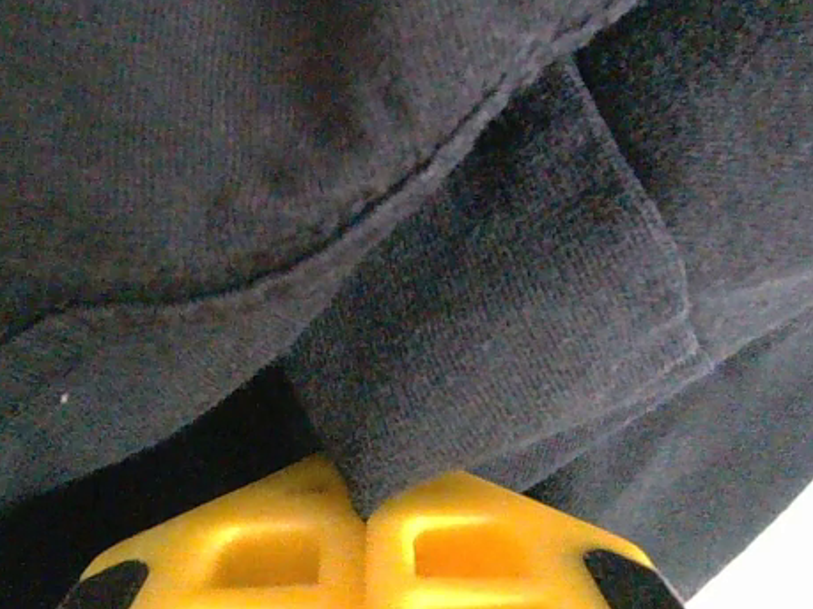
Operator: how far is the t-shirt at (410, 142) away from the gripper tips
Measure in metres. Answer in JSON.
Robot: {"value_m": 0.057}
